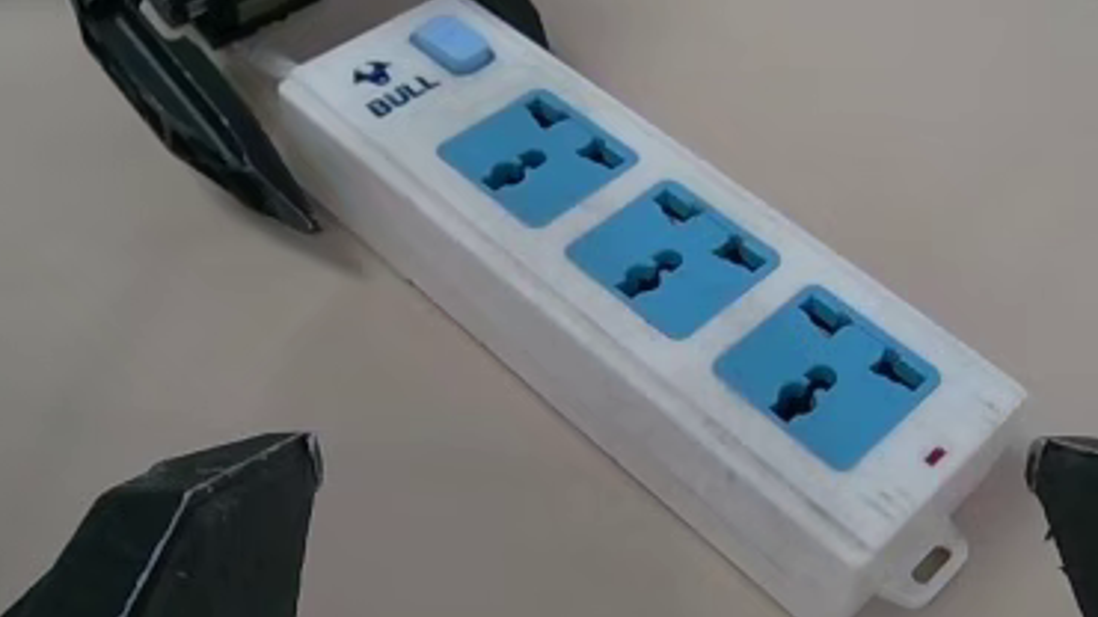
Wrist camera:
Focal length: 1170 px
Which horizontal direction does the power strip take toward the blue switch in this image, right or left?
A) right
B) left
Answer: B) left
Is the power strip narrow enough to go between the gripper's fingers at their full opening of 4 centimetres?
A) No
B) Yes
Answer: A) No
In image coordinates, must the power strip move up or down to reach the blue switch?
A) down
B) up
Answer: B) up
